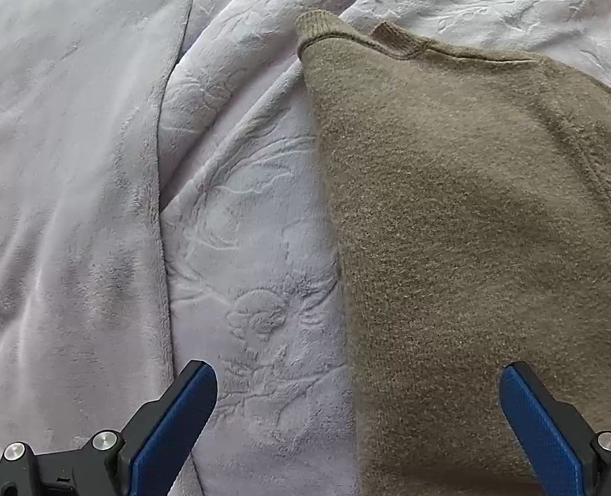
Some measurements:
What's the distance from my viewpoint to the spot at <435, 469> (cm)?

14.0 cm.

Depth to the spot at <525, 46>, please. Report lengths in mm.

193 mm.

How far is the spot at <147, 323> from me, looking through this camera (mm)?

205 mm.

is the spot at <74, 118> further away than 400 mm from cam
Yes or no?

No.

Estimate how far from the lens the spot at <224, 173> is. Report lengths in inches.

8.2 in.

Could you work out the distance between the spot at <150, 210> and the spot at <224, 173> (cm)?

5.1 cm.

